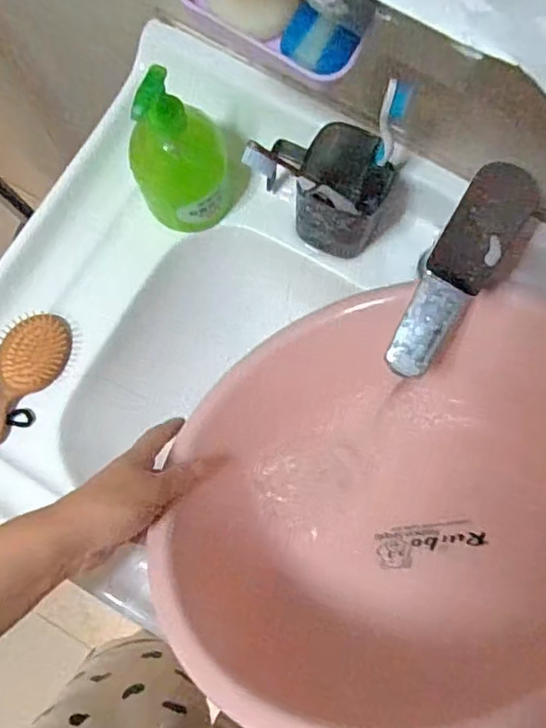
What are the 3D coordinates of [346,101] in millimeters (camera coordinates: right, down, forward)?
(67, -240, 542)

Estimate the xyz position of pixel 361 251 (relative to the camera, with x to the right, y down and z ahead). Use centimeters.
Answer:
(8.5, -10.6, 55.5)

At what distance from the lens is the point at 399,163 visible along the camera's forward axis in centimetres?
52.2

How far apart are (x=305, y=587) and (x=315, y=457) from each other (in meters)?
0.114

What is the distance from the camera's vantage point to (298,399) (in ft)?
1.661

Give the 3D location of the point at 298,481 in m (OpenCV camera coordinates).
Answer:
(0.022, 0.105, 0.509)

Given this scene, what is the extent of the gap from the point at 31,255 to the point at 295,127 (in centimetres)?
27.4

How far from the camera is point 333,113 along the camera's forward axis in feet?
1.817

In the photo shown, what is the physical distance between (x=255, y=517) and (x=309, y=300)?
0.217m

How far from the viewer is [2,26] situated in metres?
0.816

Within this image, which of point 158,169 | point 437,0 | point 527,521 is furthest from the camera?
point 158,169

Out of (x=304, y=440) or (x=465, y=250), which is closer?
(x=465, y=250)

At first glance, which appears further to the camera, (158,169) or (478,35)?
(158,169)

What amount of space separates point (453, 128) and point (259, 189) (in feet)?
0.585

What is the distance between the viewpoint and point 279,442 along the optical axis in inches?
20.01

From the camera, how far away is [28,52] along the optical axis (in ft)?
2.766

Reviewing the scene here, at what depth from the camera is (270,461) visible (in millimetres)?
508

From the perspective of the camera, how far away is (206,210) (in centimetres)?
53.3

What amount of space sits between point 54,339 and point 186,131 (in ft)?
0.700

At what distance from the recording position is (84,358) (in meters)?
0.538

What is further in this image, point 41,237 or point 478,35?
point 41,237

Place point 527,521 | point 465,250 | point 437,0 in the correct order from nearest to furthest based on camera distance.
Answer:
point 437,0 < point 465,250 < point 527,521

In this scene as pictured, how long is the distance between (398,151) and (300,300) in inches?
6.26
